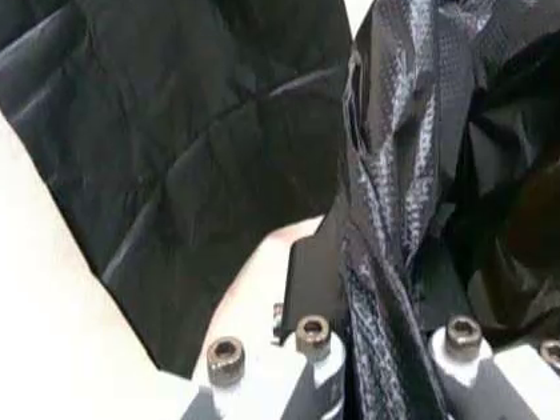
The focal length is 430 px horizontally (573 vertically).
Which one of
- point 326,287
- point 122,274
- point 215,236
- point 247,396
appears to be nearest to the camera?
point 247,396

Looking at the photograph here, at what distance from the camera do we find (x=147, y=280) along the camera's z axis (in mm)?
363

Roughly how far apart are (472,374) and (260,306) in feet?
1.380

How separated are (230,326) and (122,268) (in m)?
0.165

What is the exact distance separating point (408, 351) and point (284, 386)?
0.031 metres

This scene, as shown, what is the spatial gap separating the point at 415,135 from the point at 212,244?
338mm

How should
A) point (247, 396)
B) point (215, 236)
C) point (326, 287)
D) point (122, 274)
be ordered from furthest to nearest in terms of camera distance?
point (215, 236) → point (122, 274) → point (326, 287) → point (247, 396)

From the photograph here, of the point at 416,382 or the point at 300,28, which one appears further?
the point at 300,28

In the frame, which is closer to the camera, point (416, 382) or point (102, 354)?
point (416, 382)

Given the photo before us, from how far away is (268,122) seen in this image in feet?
1.429

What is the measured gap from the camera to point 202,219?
42.4 centimetres

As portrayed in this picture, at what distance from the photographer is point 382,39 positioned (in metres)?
0.120

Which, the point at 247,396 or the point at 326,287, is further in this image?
the point at 326,287

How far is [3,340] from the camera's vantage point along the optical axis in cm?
36.7

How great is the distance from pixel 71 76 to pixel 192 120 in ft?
0.362

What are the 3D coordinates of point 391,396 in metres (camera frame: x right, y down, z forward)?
(0.024, 0.030, 0.090)

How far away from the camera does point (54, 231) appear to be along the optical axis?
371 mm

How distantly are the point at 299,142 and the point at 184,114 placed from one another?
113 millimetres

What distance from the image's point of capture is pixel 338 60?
1.325 ft

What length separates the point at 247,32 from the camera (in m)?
0.399

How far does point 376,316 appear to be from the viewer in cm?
9.6

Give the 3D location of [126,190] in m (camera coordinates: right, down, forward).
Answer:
(-0.120, -0.011, 0.355)

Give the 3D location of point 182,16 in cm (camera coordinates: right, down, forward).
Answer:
(-8.1, -12.2, 38.0)
